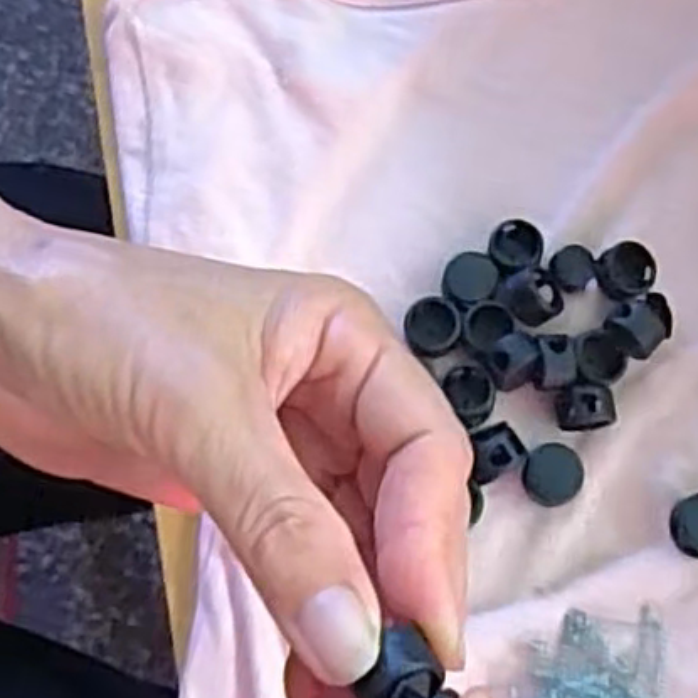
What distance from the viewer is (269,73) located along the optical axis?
0.335 m

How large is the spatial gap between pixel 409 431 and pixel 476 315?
0.096 m

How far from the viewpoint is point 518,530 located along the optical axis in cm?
30.5

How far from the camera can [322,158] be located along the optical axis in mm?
330

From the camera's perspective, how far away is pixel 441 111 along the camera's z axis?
34.0cm

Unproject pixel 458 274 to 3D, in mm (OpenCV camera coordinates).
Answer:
(33, -23, 316)

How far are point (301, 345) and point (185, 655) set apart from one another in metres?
0.111

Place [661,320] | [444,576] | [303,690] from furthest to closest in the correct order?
[661,320]
[303,690]
[444,576]

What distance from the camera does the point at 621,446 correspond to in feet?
1.022

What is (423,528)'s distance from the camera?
0.698ft

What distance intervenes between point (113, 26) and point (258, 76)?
51 millimetres

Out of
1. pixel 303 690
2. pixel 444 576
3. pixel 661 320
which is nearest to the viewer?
pixel 444 576

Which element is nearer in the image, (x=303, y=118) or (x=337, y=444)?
(x=337, y=444)

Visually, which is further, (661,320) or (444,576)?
(661,320)

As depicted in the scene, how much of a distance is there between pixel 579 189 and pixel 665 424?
7.9 cm

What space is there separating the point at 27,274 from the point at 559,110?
189 millimetres

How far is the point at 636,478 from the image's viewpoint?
310 mm

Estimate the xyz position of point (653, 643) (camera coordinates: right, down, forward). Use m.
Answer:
(0.085, 0.081, 0.298)

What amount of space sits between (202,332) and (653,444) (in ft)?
0.503

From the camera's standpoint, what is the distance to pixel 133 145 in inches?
13.07

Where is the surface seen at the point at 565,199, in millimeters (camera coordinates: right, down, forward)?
(70, -48, 331)

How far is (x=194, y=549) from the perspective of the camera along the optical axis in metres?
0.302
